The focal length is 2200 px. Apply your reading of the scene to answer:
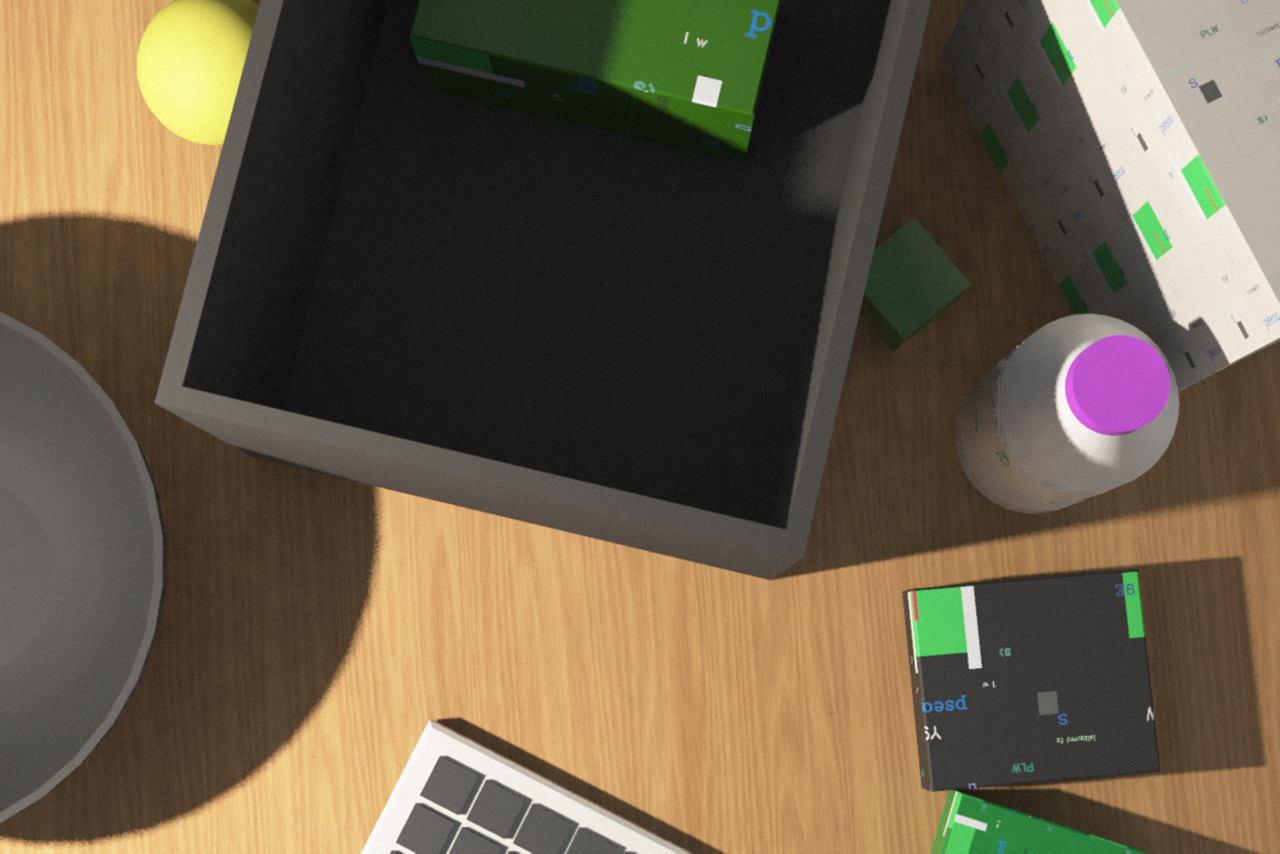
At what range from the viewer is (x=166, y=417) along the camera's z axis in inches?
32.77

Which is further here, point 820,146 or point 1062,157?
point 820,146

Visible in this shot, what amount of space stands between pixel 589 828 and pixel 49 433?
0.807ft

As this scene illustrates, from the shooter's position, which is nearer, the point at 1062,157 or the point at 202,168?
the point at 1062,157

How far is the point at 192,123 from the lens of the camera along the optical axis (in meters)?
0.802

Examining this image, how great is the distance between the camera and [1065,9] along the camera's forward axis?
2.221 feet

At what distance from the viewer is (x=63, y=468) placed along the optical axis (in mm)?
817

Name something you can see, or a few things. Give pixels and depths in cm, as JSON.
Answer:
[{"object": "cube", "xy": [909, 285], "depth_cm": 80.5}, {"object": "ball", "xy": [195, 64], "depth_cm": 79.0}]

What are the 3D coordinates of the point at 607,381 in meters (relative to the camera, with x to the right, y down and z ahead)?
(-0.012, -0.017, 0.831)

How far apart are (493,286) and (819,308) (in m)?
0.127

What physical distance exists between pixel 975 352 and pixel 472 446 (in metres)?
0.194

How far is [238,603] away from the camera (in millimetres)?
825

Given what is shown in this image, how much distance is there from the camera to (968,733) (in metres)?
0.790

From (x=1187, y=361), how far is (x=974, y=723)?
0.508 feet

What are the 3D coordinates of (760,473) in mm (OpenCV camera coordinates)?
(45, 17, 827)

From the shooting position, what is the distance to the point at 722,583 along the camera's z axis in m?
0.825

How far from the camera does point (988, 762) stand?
789 millimetres

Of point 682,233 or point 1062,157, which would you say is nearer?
point 1062,157
